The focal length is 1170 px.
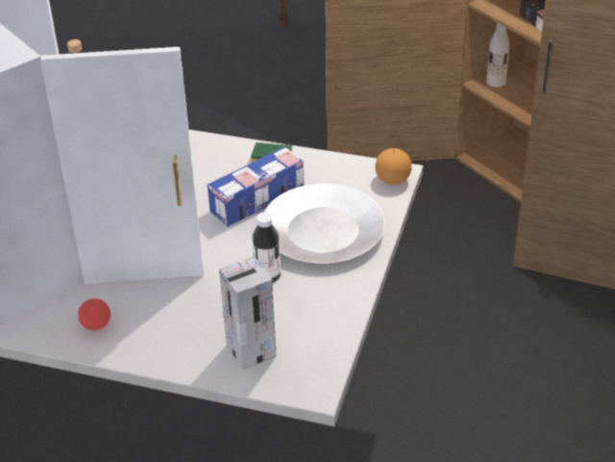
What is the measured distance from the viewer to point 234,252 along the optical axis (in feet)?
7.997

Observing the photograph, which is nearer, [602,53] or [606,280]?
[602,53]

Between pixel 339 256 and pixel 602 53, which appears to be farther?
pixel 602 53

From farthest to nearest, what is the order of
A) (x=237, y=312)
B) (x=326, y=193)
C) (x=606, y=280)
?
1. (x=606, y=280)
2. (x=326, y=193)
3. (x=237, y=312)

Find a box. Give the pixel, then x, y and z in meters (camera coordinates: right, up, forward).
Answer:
(255, 186), at (-0.112, 0.095, 2.490)

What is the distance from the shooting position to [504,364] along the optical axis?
3.085 m

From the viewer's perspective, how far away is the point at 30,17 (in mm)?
2404

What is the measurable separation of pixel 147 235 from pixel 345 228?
1.431 ft

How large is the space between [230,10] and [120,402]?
202.2 centimetres

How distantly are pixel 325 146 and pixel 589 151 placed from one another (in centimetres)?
105.5

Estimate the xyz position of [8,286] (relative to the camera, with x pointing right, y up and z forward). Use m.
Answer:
(-0.578, -0.107, 2.251)

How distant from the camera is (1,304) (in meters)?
2.264

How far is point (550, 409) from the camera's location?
116.64 inches

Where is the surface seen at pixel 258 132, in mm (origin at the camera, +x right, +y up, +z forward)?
(-163, 331, 3917)

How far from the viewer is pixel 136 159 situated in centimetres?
218.1

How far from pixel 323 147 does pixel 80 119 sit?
5.874 ft

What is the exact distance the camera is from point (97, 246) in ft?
7.577

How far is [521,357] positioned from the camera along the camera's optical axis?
310.2 cm
